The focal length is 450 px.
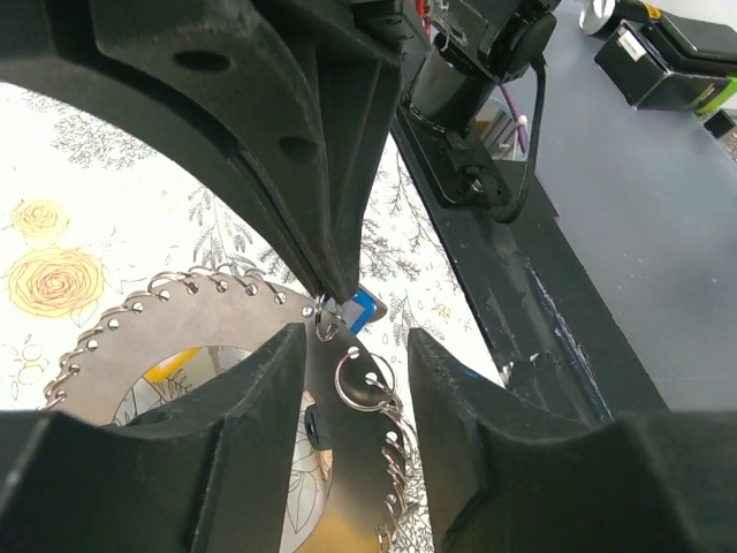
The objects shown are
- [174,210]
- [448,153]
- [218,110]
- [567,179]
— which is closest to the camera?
[218,110]

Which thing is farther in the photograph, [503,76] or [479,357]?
[503,76]

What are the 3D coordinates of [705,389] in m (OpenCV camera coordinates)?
(0.261, 0.082, 0.337)

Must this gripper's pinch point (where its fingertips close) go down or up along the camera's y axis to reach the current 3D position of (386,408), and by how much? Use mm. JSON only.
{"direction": "down", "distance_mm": 28}

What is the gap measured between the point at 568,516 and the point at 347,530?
0.439ft

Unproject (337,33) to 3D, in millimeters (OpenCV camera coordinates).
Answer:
(-4, -49, 89)

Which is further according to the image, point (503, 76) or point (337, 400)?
point (503, 76)

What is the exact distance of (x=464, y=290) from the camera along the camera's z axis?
312 millimetres

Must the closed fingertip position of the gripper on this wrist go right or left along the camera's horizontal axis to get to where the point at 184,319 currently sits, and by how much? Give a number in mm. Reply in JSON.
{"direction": "left", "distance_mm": 64}

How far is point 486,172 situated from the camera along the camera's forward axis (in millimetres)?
369

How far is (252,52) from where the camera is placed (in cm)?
6.2

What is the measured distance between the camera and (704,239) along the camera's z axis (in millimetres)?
451

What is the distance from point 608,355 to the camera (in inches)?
12.66

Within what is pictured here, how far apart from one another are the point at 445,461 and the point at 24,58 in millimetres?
93

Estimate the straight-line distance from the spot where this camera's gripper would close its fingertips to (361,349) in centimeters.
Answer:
1.8

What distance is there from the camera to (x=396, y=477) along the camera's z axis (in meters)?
0.161

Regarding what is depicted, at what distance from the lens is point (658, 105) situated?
56.5cm

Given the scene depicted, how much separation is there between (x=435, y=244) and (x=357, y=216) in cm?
17.9

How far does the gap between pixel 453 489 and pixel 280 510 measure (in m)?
0.050

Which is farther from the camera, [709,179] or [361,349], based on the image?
[709,179]

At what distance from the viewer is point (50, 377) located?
20.1 cm

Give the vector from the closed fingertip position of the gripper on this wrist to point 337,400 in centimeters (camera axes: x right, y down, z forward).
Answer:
(-0.6, 2.5, 1.3)

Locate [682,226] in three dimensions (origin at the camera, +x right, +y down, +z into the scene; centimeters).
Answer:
(32.6, -5.5, 45.0)

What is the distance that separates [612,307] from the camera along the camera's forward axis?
13.80 inches

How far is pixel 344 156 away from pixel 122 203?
186mm

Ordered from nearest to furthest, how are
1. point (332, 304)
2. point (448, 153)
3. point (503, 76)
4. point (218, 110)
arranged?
point (218, 110)
point (332, 304)
point (503, 76)
point (448, 153)

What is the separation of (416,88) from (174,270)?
9.62 inches
